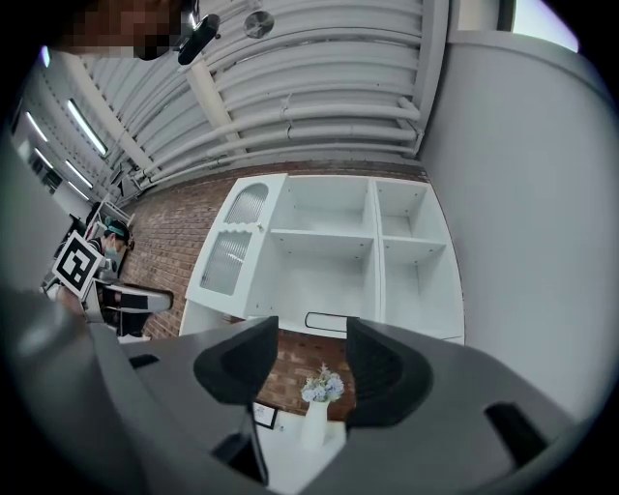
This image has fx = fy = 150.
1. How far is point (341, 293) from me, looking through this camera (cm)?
about 64.6 centimetres
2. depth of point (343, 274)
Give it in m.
about 0.683 metres
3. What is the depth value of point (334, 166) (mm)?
about 1157 millimetres
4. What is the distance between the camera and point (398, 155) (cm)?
about 114.2 centimetres
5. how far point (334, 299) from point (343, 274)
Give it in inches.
about 5.0 inches
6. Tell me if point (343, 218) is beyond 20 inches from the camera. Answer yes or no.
yes
